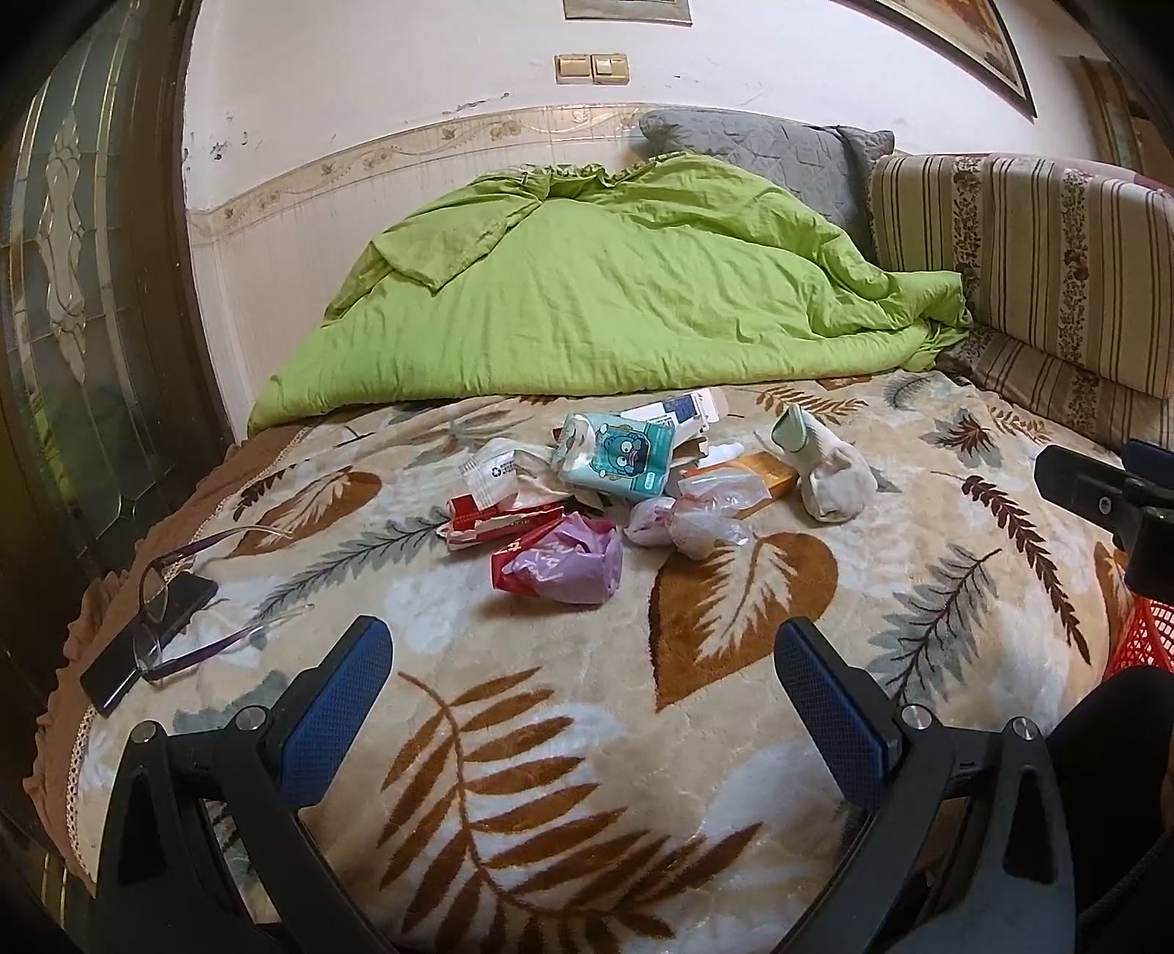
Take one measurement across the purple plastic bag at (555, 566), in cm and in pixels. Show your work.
Actual size ≈ 4.5 cm
Edges: (549, 599), (567, 515)
Apparent size = sqrt((567 - 549)^2 + (599 - 515)^2) = 86 px
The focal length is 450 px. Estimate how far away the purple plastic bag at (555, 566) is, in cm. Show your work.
Depth = focal length * actual size / apparent size = 450 * 4.5 / 86 = 23.5 cm
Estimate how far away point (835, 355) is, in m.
0.61
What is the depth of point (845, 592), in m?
0.23
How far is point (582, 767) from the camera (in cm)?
16.5
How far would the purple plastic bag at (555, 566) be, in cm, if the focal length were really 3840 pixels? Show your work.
Depth = focal length * actual size / apparent size = 3840 * 4.5 / 86 = 200.9 cm
